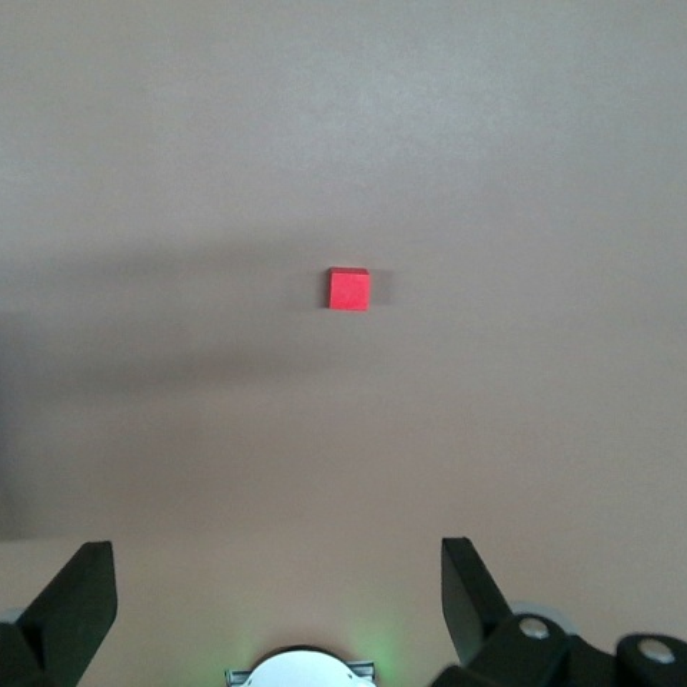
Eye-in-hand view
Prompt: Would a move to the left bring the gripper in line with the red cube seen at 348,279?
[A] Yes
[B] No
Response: B

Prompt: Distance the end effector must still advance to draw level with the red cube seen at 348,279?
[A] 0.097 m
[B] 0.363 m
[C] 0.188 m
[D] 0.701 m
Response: B

